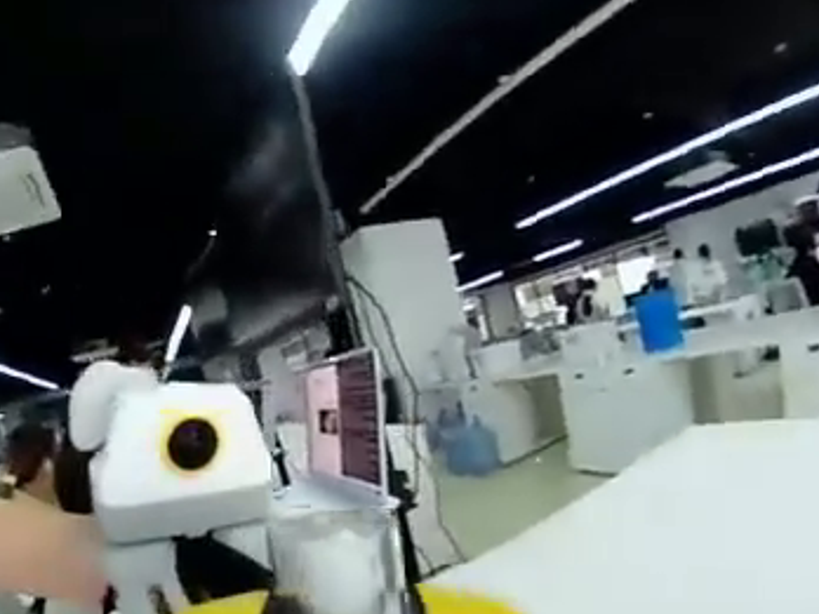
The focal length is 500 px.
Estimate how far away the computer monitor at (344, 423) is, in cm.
88.5
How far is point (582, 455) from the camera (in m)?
2.926
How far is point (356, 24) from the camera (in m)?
2.103
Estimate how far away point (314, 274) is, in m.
0.621
